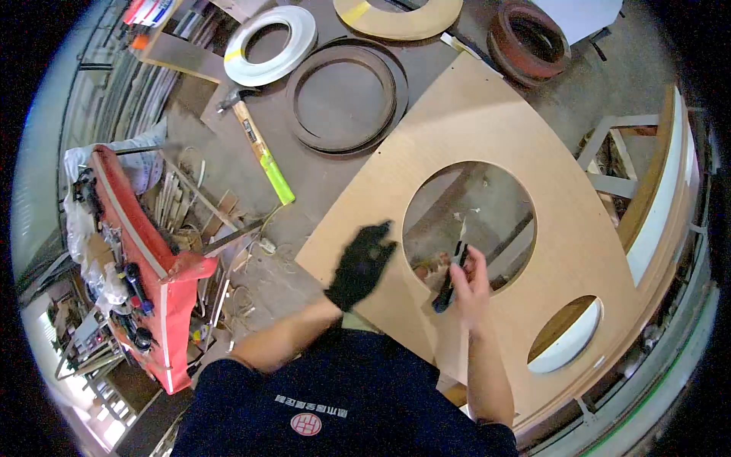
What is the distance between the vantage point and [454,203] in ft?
3.96

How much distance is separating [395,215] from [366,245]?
11.3 centimetres

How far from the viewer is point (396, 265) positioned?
47.6 cm

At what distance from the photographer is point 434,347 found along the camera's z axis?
506 millimetres

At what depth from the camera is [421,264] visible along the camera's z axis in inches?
49.85

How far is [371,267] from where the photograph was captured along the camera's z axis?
37.9cm

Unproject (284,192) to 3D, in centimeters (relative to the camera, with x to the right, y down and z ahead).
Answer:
(-17.9, -7.7, 47.7)

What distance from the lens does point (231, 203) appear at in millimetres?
1293

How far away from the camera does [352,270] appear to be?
383 mm

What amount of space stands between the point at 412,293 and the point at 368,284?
0.14 meters

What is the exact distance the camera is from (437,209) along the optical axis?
119.1 centimetres

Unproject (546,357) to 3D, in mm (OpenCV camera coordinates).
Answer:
(529, 383, 464)

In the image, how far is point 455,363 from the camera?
507mm

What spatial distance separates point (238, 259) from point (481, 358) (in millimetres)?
1502

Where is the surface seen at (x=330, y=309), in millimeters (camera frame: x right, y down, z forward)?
(-58, 126, 349)
